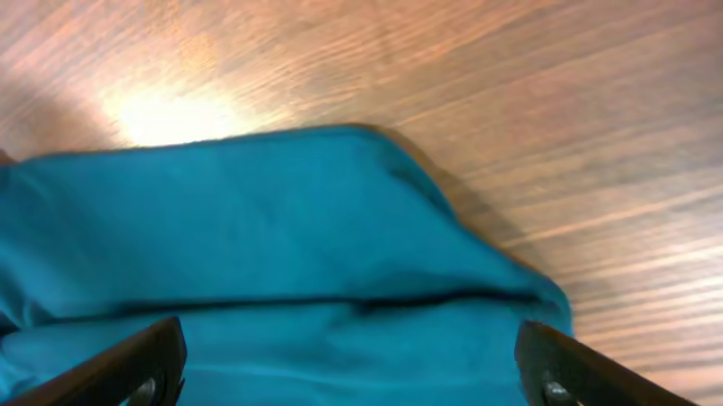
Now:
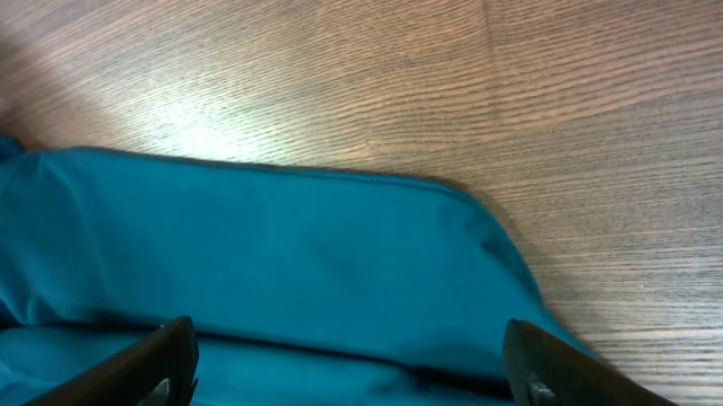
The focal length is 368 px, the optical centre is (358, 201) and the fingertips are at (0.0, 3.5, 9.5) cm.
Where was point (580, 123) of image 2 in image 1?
[458, 53]
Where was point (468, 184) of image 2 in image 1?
[378, 124]
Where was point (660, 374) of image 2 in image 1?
[569, 266]
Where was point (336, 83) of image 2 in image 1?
[251, 56]
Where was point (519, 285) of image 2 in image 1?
[433, 206]
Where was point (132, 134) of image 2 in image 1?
[89, 135]
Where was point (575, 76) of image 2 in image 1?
[446, 11]
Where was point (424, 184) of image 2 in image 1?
[338, 131]
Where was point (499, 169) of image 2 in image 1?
[401, 106]
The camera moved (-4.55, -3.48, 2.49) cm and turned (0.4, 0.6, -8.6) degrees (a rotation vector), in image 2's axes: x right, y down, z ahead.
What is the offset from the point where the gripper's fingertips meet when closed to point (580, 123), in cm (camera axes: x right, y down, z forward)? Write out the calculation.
Same point in image 1: (458, 53)
Lens distortion: small
With the camera's turn undone = (458, 53) rotated by (-0.4, -0.6, 8.6) degrees = (474, 73)
Shift in x = 474 - 580 = -106 px
Pixels from centre = 474 - 358 = 116 px
Depth = (focal length * move right - pixels from centre * move ahead) / shift = (368 * (-4.55) - 116 * 2.49) / (-106) = (-1674.4 - 288.84) / (-106) = -1963.24 / (-106) = 18.5 cm
Right of the camera ≈ 11.3 cm
Down from the camera ≈ -4.0 cm
From the fingertips = (right, down, depth) - fingertips = (11.3, -4.0, 18.5) - (0.0, 3.5, 9.5) = (11.3, -7.5, 9.0) cm
Between the fingers? no
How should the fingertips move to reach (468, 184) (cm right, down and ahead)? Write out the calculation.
Same point in image 1: (378, 124)
Lens distortion: small
With the camera's turn undone = (378, 124) rotated by (-0.4, -0.6, 8.6) degrees = (385, 130)
Shift in x = 385 - 468 = -83 px
Pixels from centre = 385 - 358 = 27 px
Depth = (focal length * move right - pixels from centre * move ahead) / shift = (368 * (-4.55) - 27 * 2.49) / (-83) = (-1674.4 - 67.23) / (-83) = -1741.63 / (-83) = 21.0 cm
Right of the camera = (x - centre x) * depth / focal length = (468 - 358) * 21.0 / 368 = 6.3 cm
Down from the camera = (y - centre y) * depth / focal length = (184 - 201) * 21.0 / 368 = -1.0 cm
From the fingertips = (right, down, depth) - fingertips = (6.3, -1.0, 21.0) - (0.0, 3.5, 9.5) = (6.3, -4.5, 11.5) cm
Between the fingers? no
